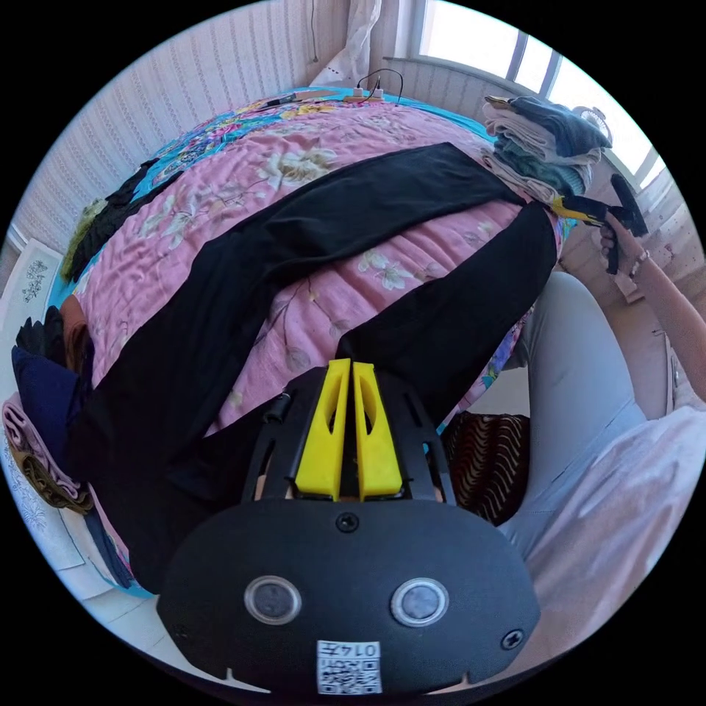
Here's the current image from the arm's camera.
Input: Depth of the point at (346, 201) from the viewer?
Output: 268 mm.
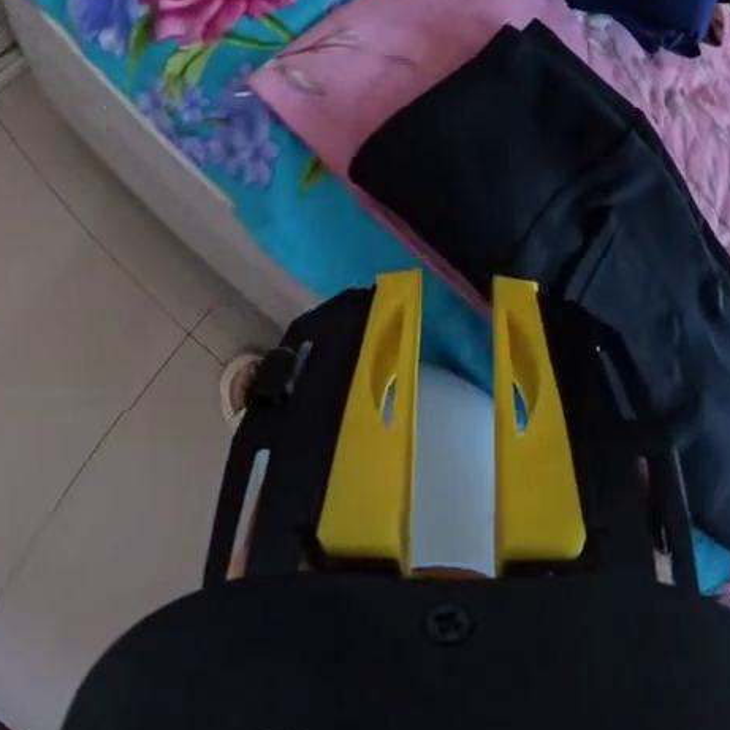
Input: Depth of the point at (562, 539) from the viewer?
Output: 63 mm.
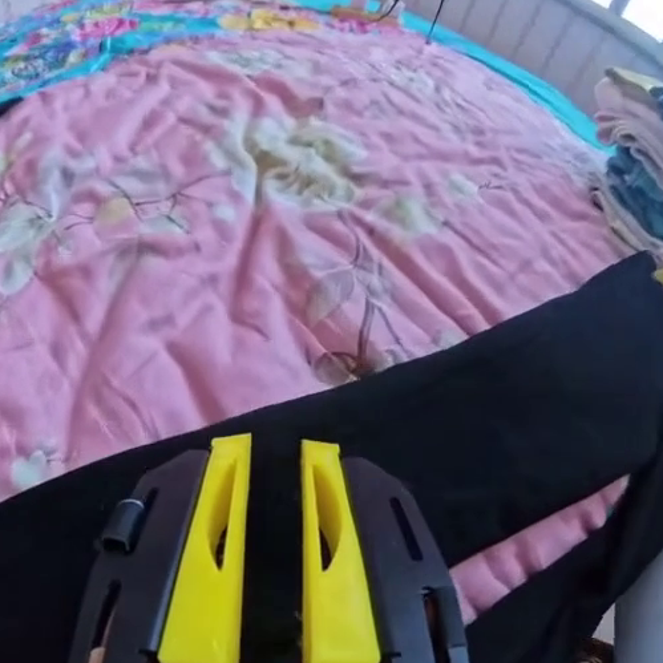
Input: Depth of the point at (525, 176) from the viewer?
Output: 507 mm.
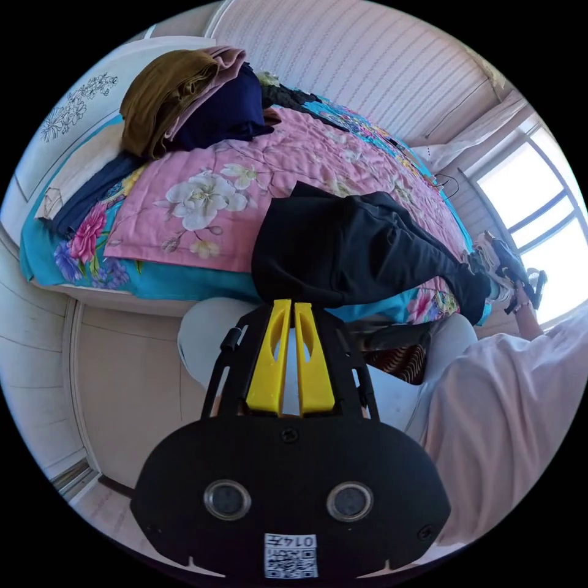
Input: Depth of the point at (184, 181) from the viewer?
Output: 234 mm.
